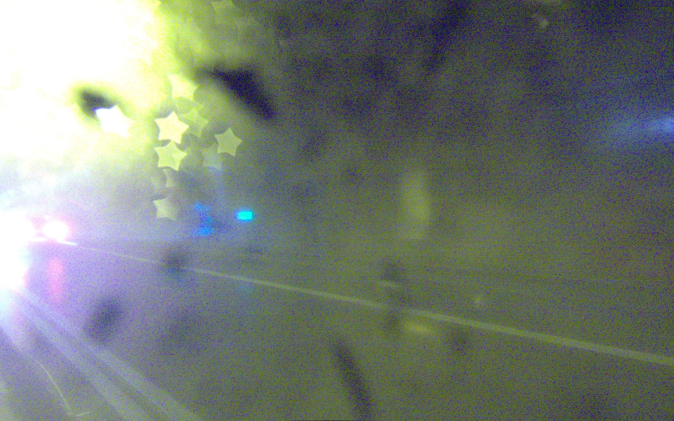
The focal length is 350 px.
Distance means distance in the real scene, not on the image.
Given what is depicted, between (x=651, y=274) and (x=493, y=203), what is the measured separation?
3.09m

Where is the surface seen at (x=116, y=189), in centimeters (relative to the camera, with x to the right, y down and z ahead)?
(-1125, -102, 1829)

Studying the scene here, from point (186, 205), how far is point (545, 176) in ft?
53.9

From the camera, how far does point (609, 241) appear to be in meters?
6.89

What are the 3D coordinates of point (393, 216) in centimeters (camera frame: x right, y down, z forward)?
(181, 19, 1024)

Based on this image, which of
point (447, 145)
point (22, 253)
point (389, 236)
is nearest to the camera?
point (447, 145)

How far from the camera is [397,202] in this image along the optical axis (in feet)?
33.2

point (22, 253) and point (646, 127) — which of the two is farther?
point (22, 253)

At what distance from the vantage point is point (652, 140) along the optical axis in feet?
21.4

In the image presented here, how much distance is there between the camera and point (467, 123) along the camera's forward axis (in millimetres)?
8654

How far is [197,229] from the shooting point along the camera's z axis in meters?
17.1

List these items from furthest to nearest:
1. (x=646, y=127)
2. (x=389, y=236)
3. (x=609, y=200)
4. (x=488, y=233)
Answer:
(x=389, y=236) > (x=488, y=233) > (x=609, y=200) > (x=646, y=127)

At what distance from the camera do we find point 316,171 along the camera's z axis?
1222cm

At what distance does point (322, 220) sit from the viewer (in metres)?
12.1

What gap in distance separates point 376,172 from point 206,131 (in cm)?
795

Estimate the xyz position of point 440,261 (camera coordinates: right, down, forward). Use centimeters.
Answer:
(280, 132, 904)

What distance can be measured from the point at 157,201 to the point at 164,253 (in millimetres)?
7165

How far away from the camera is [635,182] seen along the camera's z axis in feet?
21.9

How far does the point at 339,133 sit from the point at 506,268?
6149mm

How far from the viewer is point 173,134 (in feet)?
49.2

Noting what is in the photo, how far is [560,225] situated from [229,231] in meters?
12.6

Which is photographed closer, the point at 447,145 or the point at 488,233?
the point at 488,233
